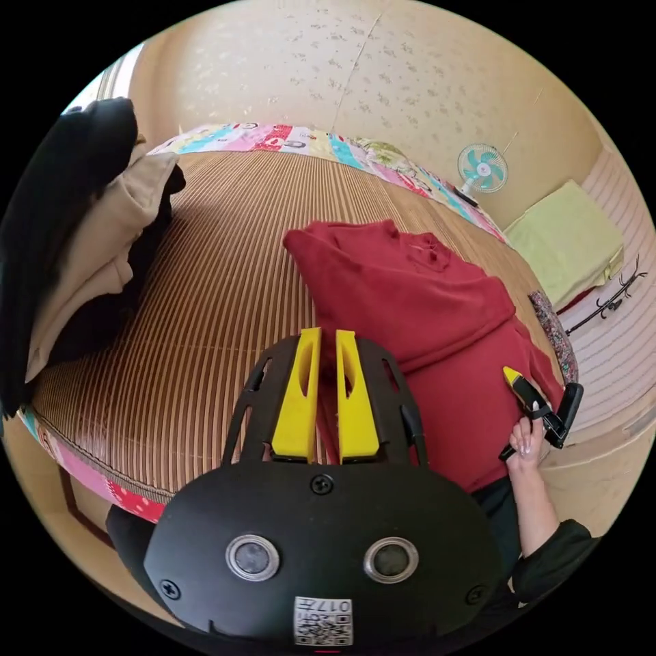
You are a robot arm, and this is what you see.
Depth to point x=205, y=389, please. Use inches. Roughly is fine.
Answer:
The camera is 6 in from point x=205, y=389.
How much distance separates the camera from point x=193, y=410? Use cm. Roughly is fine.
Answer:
Depth: 13 cm.
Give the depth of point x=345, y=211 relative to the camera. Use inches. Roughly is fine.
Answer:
Approximately 13 in.
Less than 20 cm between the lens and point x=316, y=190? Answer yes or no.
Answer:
No.
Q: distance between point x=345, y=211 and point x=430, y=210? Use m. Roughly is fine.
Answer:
I get 0.40 m.
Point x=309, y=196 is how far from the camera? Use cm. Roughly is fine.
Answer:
33 cm.
